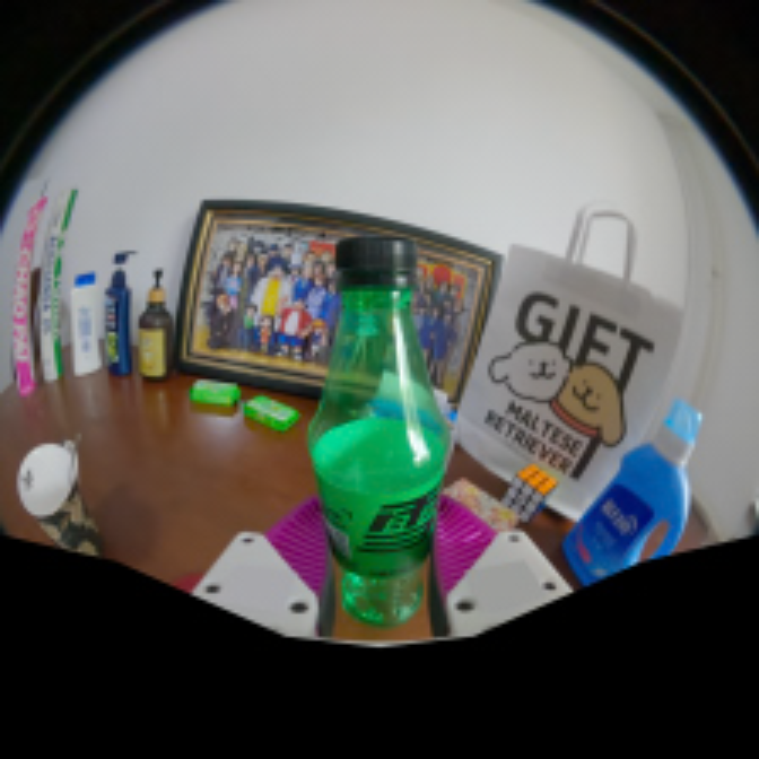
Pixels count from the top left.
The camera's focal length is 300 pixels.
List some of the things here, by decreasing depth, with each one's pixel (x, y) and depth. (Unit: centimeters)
framed group photo: [259, 299], 50.3 cm
small green packet: [204, 391], 43.2 cm
small green packet: [265, 411], 42.8 cm
brown pump bottle: [154, 323], 40.2 cm
white gift bag: [570, 374], 35.0 cm
rubik's cube: [530, 486], 33.5 cm

